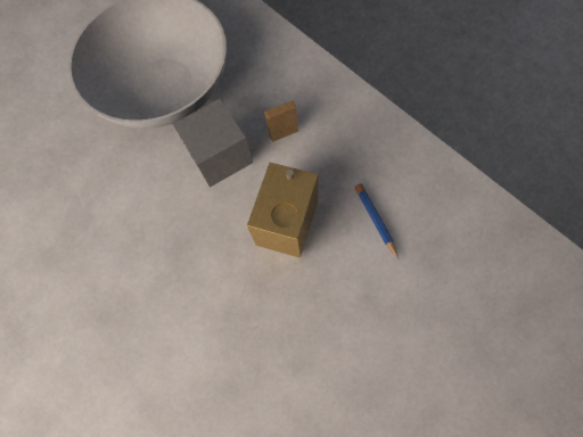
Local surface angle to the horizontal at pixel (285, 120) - 90°
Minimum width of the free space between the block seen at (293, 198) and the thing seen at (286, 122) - 2.4 inches
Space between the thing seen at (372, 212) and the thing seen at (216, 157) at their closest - 4.9 inches
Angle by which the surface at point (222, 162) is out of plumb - 0°
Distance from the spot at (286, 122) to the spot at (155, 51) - 8.8 inches
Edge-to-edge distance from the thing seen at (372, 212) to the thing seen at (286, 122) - 4.0 inches
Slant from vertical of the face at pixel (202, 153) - 89°
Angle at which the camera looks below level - 70°
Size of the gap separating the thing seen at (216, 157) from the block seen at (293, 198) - 1.7 inches
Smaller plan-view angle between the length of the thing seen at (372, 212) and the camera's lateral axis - 66°
